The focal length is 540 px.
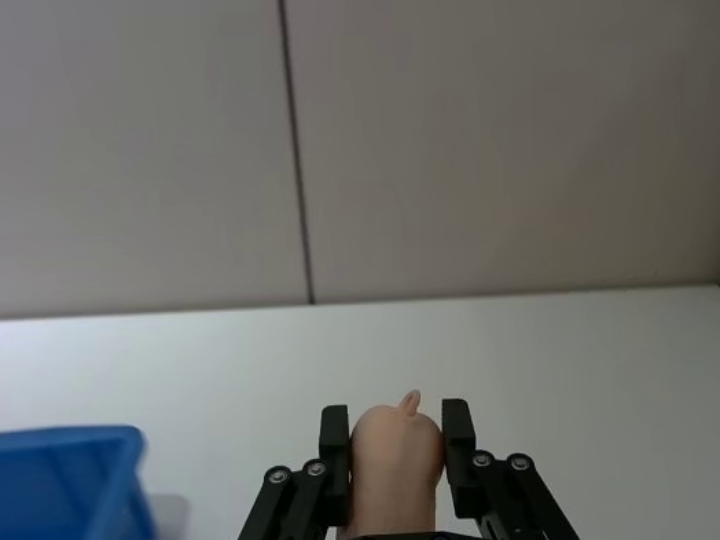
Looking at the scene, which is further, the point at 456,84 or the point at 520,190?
the point at 520,190

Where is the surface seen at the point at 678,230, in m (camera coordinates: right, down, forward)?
(0.311, -0.039, 0.517)

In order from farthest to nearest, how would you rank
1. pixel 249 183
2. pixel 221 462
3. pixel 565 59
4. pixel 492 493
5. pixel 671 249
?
pixel 671 249
pixel 249 183
pixel 565 59
pixel 221 462
pixel 492 493

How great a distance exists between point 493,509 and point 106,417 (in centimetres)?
37.3

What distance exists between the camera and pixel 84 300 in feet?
1.800

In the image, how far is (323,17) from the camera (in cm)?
42.4

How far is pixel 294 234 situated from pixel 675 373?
0.351 metres

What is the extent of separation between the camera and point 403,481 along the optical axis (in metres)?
0.149

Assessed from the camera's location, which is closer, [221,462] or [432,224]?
[221,462]

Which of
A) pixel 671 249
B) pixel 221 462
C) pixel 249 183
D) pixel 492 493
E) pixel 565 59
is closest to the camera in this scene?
pixel 492 493

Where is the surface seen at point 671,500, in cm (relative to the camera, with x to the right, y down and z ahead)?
(19.7, 14.6, 32.9)

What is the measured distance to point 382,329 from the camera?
503mm

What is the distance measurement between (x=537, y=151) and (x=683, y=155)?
13.4 cm

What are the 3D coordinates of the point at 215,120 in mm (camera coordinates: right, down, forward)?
(-121, -126, 462)

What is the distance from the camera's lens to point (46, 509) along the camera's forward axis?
12.77 inches

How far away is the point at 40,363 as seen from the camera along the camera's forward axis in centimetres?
47.8

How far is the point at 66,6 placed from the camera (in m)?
0.418

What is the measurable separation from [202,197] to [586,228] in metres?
0.363

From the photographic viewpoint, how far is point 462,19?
16.71 inches

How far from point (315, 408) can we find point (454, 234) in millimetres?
214

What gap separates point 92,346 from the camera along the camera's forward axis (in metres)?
0.496

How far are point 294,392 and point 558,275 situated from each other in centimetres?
29.2
